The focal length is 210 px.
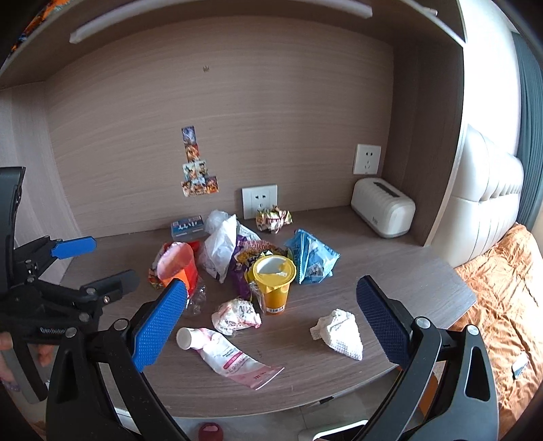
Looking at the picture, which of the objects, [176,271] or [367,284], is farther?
[176,271]

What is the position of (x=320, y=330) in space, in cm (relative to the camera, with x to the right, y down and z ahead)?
(6.9, 14.7, 25.2)

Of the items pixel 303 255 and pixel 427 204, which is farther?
pixel 427 204

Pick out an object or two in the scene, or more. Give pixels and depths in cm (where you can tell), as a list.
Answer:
- wall socket [260,200]: 50.3 cm
- clear plastic box [189,228]
- white toaster [382,217]: 43.3 cm

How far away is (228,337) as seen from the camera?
0.27 meters

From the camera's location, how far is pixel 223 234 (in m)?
0.33

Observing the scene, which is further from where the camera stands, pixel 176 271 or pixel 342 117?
pixel 342 117

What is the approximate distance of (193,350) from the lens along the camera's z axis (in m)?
0.24

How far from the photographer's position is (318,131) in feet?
1.46

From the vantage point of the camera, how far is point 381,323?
0.258ft

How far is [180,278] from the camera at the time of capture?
24.9 centimetres

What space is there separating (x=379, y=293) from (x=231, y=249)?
28.5cm

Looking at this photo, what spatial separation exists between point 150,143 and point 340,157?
454 millimetres

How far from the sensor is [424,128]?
13.89 inches

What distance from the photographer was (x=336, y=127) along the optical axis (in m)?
0.45

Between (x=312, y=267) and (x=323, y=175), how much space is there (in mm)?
283

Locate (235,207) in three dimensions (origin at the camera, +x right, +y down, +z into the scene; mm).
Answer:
(-86, -37, 509)

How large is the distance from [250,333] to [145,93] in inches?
19.15
